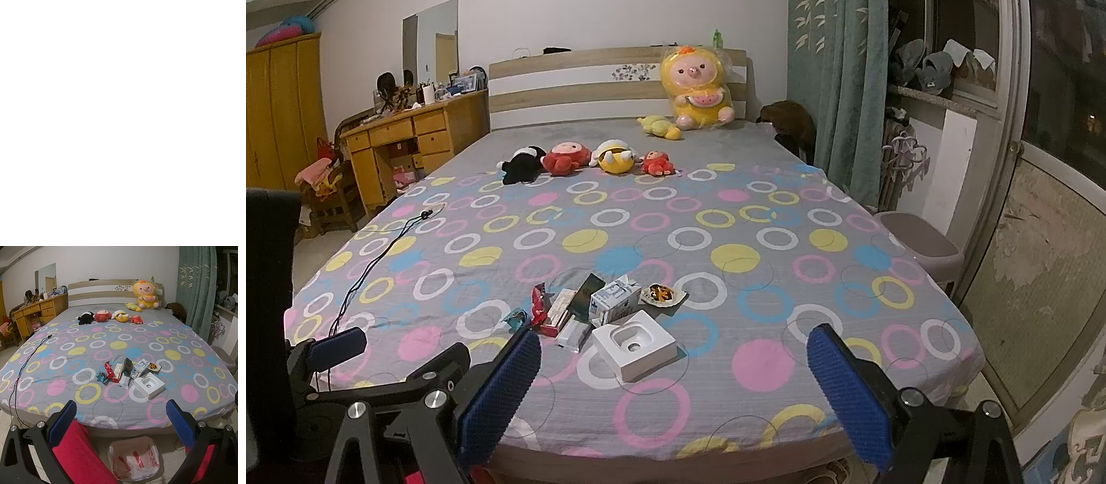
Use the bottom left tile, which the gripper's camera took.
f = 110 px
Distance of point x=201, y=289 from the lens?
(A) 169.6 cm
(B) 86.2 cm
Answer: (B)
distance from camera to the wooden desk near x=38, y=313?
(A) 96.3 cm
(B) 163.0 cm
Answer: (B)
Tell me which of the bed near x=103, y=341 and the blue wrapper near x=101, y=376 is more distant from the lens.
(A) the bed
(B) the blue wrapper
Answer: (A)
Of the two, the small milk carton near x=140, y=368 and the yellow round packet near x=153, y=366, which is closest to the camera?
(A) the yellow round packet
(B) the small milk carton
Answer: (B)
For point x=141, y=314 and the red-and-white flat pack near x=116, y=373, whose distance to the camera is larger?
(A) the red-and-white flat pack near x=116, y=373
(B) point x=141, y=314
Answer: (B)
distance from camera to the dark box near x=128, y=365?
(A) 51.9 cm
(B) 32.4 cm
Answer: (A)
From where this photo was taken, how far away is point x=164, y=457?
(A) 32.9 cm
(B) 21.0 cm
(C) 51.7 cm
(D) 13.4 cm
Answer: (C)
